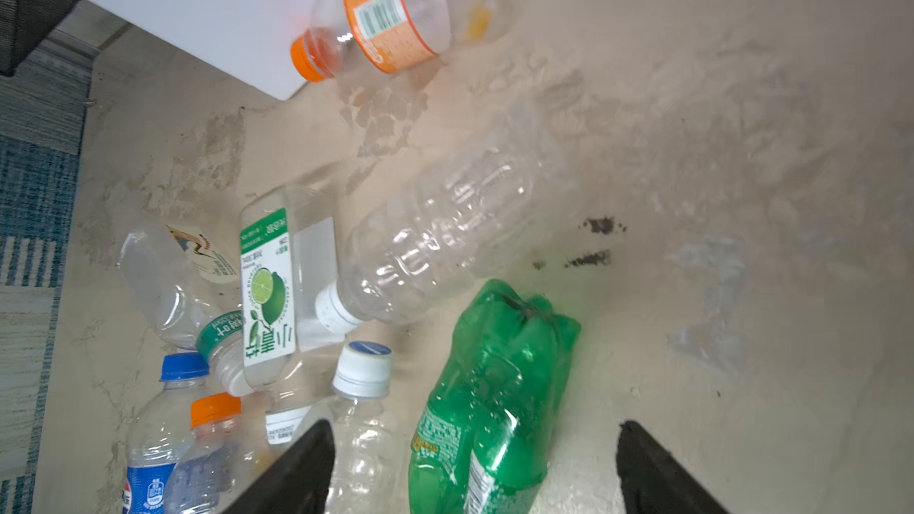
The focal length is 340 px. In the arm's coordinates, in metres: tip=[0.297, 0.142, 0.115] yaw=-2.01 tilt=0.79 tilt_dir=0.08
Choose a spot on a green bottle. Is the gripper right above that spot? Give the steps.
Green bottle: pixel (480, 446)
Where the gripper would land: (535, 405)
Gap right in the picture ≈ -0.026 m
Gap up in the picture ≈ -0.018 m
Picture right, in the arm's axes = (cos(yaw), sin(yaw)) = (cos(-2.01), sin(-2.01)) = (-0.425, -0.905)
Picture up, in the arm's axes = (-sin(yaw), cos(yaw)) = (0.905, -0.425)
Move = gap right * picture right + gap up * picture up = -0.026 * (-0.425, -0.905) + (-0.018) * (0.905, -0.425) = (-0.005, 0.031) m
Goal = tip + move = (0.297, 0.142) + (-0.005, 0.031) = (0.292, 0.173) m
Distance to move = sqrt((-0.005)^2 + 0.031^2) = 0.031 m
Lined up (within 0.02 m)? 0.031 >= 0.02, so no
